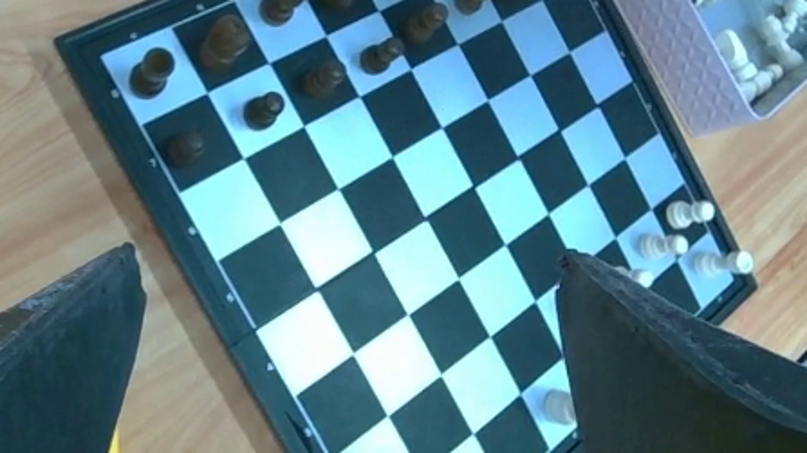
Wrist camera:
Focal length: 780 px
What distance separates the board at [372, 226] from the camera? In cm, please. 39.4 centimetres
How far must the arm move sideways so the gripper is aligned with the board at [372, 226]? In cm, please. 0.9 centimetres right
